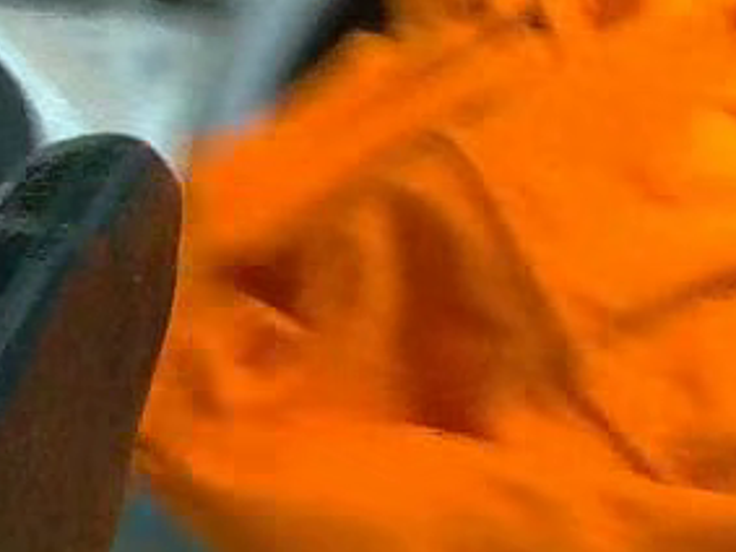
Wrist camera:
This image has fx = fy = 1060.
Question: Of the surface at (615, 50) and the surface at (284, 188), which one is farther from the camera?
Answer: The surface at (615, 50).

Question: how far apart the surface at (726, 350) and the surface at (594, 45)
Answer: ~3.1 inches.

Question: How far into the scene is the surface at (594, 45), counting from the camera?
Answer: ~10.1 inches.

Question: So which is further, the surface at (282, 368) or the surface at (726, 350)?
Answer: The surface at (726, 350).

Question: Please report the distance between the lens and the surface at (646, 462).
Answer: ~8.7 inches.

